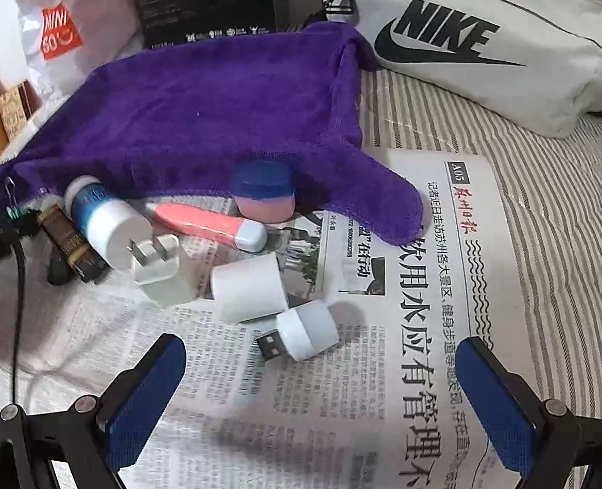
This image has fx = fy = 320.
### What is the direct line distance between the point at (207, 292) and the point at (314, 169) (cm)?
about 8.9 centimetres

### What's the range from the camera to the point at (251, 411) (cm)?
about 12.3 centimetres

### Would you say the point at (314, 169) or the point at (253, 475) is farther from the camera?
the point at (314, 169)

